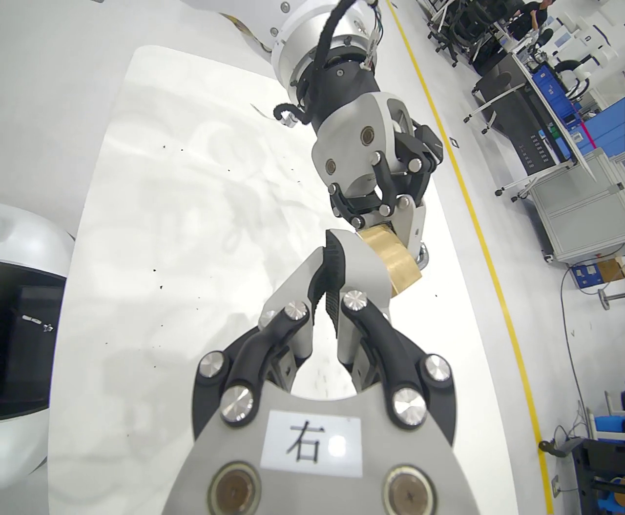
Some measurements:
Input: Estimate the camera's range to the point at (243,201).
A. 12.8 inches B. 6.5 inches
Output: A
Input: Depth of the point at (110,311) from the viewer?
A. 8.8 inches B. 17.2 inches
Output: A
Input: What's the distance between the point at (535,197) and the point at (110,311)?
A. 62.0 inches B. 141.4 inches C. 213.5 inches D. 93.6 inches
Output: B
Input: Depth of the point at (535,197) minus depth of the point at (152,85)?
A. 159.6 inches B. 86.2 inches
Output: B
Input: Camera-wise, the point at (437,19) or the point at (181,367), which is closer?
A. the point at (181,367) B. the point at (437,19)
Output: A
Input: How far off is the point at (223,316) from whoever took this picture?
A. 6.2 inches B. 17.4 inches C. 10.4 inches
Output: C
